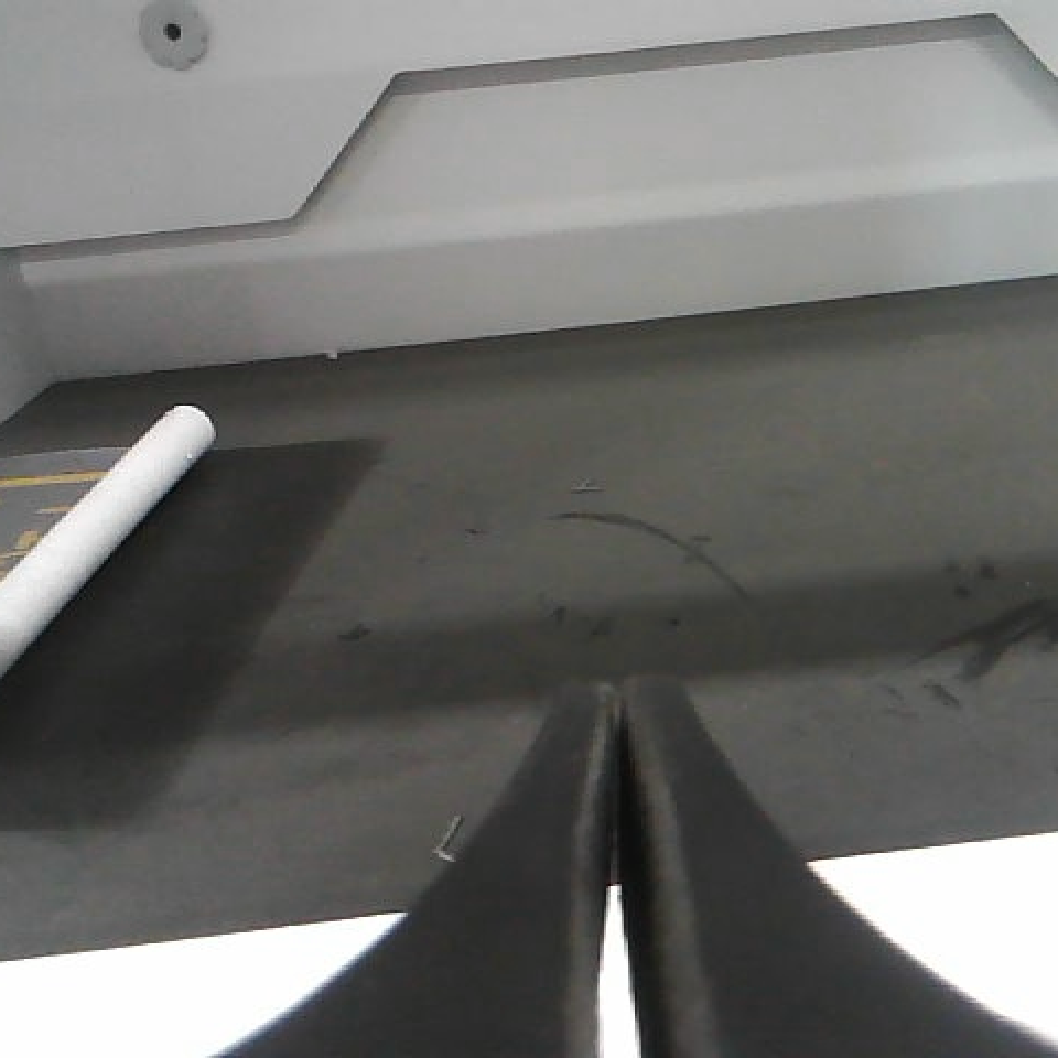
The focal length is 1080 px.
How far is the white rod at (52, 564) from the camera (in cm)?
54.9
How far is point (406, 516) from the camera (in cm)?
67.1
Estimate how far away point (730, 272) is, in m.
1.016
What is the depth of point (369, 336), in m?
1.019
